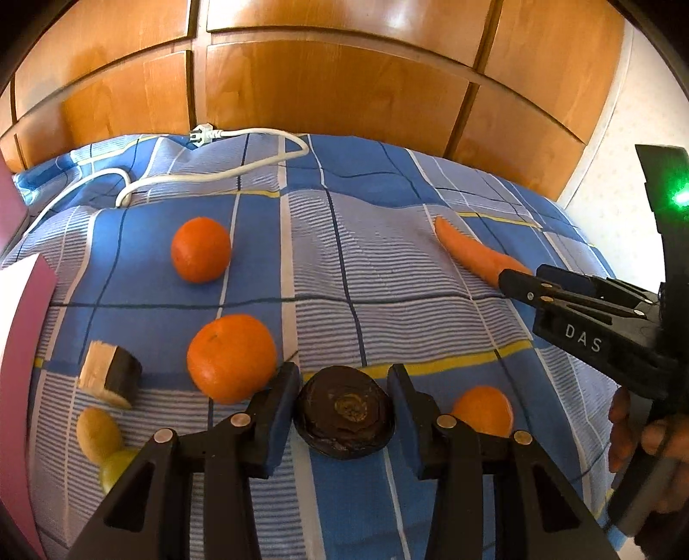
the surface at x=170, y=313 ↔ the surface at x=498, y=474 distance (millimeters):
173
which farther the surface at x=535, y=173 or the surface at x=293, y=425:
surface at x=535, y=173
range to the surface at x=152, y=328 (millimeters):
122
the surface at x=170, y=313 z distance from camera (millimeters):
130
the surface at x=498, y=474 depth estimate (millimeters):
60
sensor-to-surface at x=414, y=309 distance (millimeters):
161
straight-line distance the surface at x=414, y=309 to the surface at x=535, y=173 (millimeters):
518
